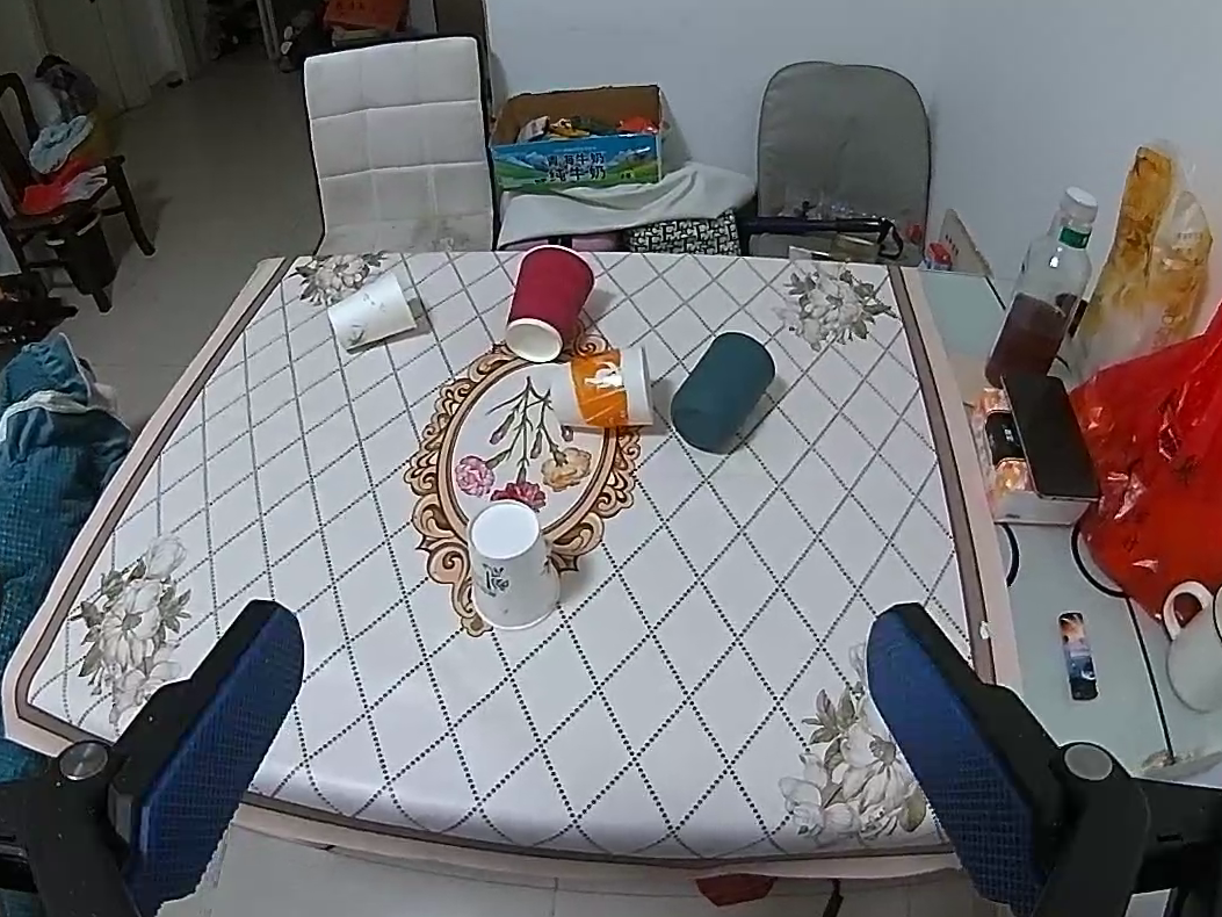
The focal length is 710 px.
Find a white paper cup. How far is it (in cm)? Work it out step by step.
Pixel: (513, 573)
Endpoints: (471, 568), (551, 561)
Span in the image = √((551 − 471)² + (568 − 561)²) = 80 px
Physical span ≈ 6.7 cm
Distance = focal length × physical span ÷ span in the image = 710 × 6.7 ÷ 80 = 59.5 cm
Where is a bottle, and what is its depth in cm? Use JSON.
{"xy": [1054, 275], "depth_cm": 68.0}
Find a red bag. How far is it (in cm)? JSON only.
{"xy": [1177, 427], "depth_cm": 51.4}
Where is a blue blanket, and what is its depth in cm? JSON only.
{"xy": [9, 500], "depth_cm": 95.0}
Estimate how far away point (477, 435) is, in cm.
78.8
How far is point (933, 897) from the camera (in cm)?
100.6
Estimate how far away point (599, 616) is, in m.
0.629
